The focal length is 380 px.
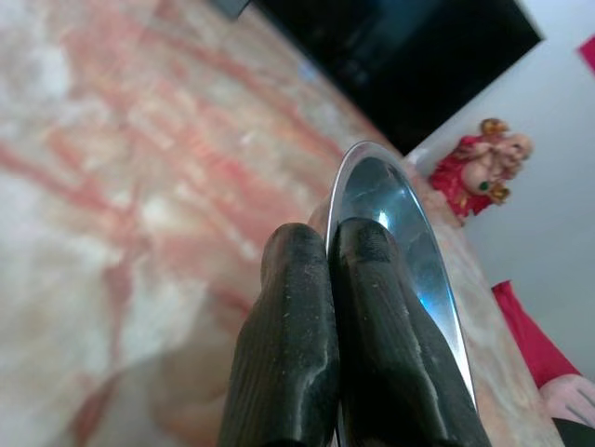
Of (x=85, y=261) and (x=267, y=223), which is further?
(x=267, y=223)

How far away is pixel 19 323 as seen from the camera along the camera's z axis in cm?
12.2

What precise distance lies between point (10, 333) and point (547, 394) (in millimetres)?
1135

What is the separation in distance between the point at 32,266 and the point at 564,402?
44.55 inches

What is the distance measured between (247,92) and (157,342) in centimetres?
32.5

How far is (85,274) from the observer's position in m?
0.150

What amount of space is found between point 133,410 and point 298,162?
294 mm

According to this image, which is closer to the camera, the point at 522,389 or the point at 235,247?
the point at 235,247

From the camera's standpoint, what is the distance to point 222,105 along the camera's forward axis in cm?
34.4

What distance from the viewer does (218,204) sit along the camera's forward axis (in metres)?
0.245

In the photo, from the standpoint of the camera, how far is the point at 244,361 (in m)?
0.059

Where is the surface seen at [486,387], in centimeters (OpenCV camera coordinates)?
(18.5, 16.4, 37.5)

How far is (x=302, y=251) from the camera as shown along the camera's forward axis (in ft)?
0.254

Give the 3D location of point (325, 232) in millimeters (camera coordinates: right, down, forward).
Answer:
(6, 2, 100)

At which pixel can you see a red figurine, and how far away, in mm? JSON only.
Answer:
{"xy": [482, 168], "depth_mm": 1417}

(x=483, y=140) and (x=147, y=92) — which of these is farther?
(x=483, y=140)

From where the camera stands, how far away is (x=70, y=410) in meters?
0.117

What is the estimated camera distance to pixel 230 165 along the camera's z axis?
0.937 feet

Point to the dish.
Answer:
[399,243]
